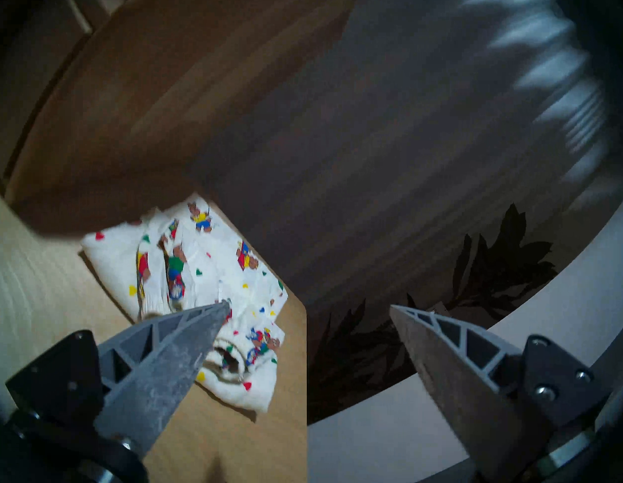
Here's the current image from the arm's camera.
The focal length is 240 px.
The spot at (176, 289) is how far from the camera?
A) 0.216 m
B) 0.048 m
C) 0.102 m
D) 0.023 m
A)
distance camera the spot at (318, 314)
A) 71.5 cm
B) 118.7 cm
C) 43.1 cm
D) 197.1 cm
B)
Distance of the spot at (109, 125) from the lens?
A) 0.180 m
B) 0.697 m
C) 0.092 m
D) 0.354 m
A)
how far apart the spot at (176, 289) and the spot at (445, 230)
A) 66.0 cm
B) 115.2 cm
B)
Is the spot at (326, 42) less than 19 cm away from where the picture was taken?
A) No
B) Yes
A)
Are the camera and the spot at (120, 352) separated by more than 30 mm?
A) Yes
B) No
A)
